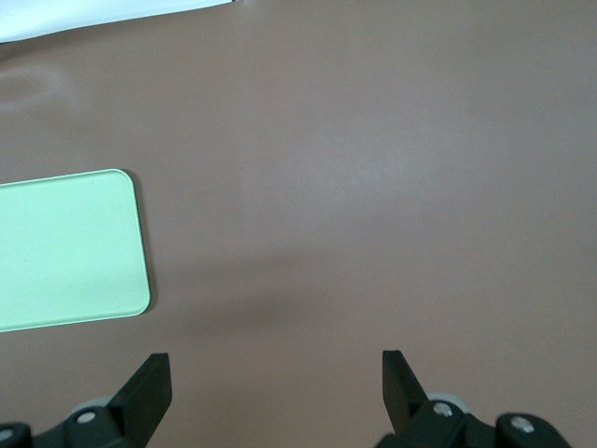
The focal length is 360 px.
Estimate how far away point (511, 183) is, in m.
0.618
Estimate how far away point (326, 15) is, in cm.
61.5
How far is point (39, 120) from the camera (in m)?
0.644
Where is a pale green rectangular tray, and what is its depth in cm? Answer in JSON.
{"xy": [73, 268], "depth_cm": 65.0}
